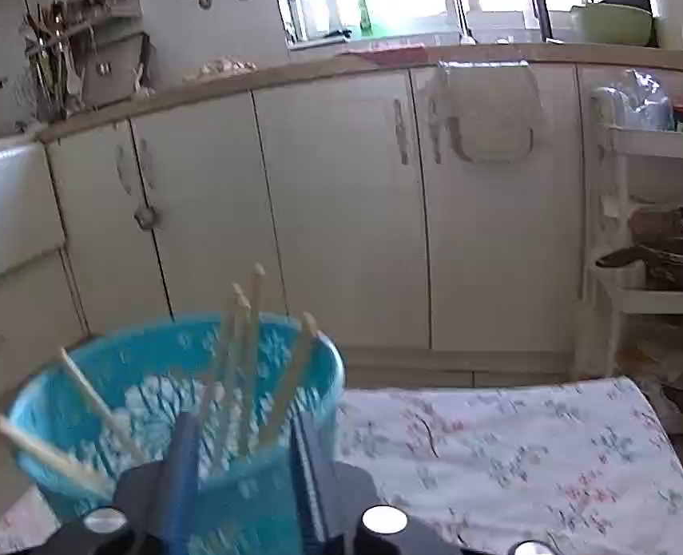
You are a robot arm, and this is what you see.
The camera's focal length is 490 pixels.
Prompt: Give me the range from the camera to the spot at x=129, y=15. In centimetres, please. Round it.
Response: 155 cm.

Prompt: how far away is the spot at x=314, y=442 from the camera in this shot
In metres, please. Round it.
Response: Maybe 0.10 m.

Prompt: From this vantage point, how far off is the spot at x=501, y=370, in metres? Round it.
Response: Approximately 1.20 m.

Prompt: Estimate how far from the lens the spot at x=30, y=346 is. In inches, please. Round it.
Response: The spot at x=30, y=346 sits about 50 in away.

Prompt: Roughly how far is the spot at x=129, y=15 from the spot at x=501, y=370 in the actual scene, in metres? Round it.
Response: Close to 1.75 m.

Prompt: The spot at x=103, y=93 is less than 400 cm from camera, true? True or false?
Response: true

